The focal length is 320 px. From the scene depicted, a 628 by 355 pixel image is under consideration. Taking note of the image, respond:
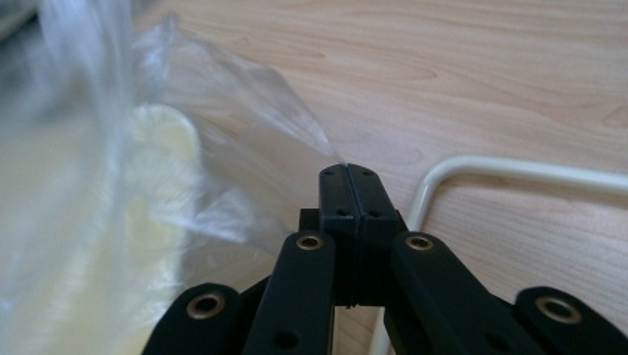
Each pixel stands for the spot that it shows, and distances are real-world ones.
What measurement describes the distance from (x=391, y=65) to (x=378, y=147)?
71mm

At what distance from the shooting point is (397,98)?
23.7 centimetres

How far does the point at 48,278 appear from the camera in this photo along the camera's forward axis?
249 millimetres

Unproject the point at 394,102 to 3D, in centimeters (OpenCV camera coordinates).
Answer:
(6.0, -5.5, 23.6)

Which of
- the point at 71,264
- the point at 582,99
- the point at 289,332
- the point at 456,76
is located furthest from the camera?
the point at 71,264

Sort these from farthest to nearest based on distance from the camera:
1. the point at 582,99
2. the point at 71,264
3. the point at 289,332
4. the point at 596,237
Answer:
the point at 71,264 → the point at 582,99 → the point at 596,237 → the point at 289,332

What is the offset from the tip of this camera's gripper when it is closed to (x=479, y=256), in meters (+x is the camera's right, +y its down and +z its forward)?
(0.083, 0.038, 0.065)

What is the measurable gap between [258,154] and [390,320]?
0.640 feet

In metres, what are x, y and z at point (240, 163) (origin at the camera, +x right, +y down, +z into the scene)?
(-0.056, -0.011, 0.250)

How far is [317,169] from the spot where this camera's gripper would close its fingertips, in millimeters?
125

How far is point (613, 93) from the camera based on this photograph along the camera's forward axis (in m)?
0.18

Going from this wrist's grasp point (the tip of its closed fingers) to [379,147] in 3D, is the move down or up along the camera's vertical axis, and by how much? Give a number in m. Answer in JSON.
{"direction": "up", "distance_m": 0.028}

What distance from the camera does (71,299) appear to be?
23.4 cm

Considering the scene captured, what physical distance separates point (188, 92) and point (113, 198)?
0.12 m

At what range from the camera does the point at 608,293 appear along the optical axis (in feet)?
0.50

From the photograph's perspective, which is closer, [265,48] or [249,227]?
[249,227]

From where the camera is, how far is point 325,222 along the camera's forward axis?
0.09 meters

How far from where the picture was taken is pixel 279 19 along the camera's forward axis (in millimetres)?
323

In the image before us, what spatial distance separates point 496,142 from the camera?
19.8 cm

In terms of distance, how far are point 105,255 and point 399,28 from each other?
290 millimetres

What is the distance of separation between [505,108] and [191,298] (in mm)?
214

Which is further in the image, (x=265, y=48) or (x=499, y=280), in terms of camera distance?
(x=265, y=48)

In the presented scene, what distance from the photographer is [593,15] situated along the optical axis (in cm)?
20.6

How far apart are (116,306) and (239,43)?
26.2cm

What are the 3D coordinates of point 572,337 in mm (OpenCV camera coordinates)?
(42, 26, 52)

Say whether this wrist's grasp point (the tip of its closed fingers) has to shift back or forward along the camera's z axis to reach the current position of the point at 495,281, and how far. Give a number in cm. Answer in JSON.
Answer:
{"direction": "forward", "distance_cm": 5.8}

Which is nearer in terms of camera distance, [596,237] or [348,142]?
[596,237]
